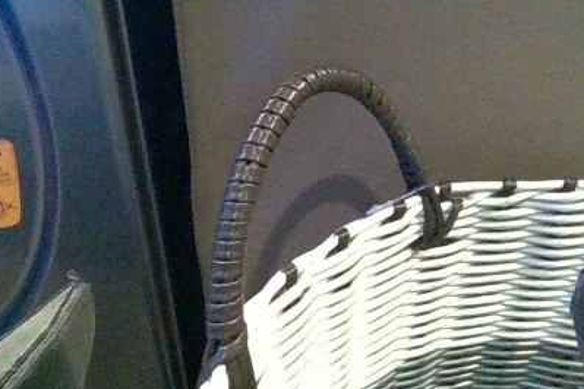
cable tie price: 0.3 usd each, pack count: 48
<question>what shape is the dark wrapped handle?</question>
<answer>it's a tall curved arch, like an upside-down u.</answer>
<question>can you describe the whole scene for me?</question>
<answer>a white woven basket with a dark wrapped handle sits on the right, in front of a plain greyish-brown wall. on the left there's a dark bluish surface with a curved line and part of an orange sticker, plus a pale pointed object in the lower corner.</answer>
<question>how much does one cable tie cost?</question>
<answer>0.3 usd</answer>
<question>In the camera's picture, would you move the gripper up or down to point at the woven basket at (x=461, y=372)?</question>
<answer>down</answer>
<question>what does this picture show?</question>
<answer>it shows a close view of a white woven basket with a dark arched handle, next to a dark bluish surface with an orange sticker.</answer>
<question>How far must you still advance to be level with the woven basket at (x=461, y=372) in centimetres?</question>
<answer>about 17.3 centimetres</answer>
